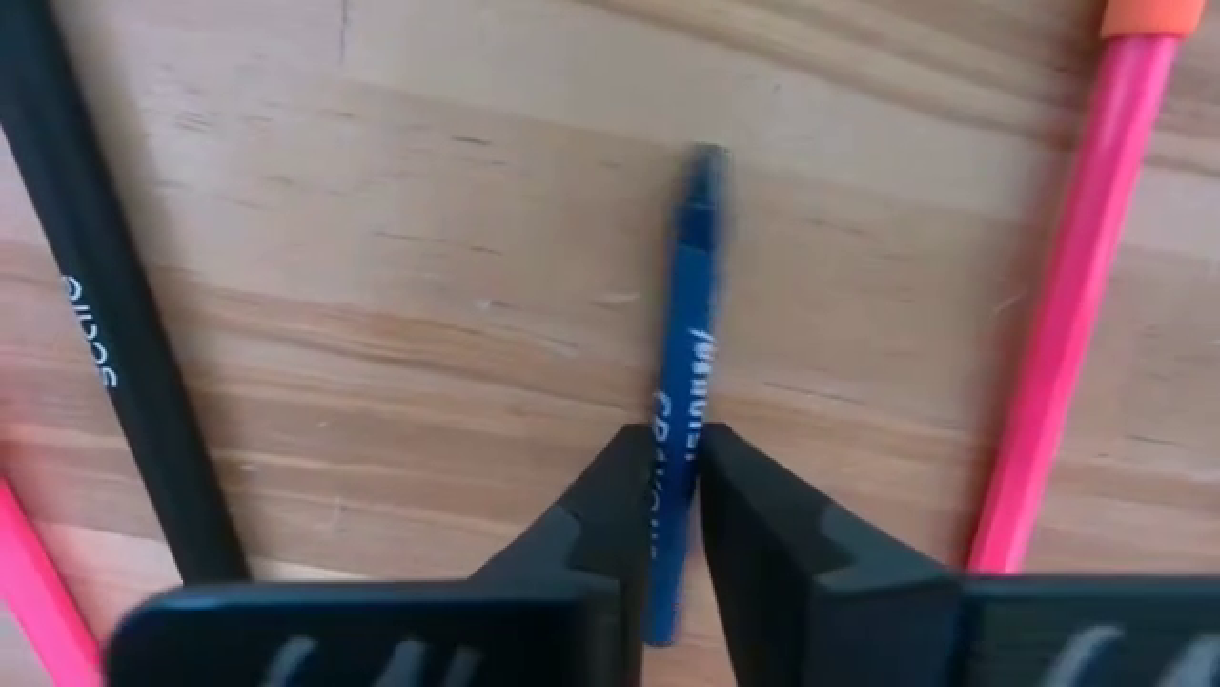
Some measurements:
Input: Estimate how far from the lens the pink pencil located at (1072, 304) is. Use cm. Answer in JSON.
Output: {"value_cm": 9.5}
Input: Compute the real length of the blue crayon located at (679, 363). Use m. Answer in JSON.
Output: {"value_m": 0.087}
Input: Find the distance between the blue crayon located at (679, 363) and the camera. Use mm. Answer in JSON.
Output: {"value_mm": 96}
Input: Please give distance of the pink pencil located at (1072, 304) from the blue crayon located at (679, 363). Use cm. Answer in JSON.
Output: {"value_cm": 6.2}
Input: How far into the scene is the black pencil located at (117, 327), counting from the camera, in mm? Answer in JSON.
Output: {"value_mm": 93}
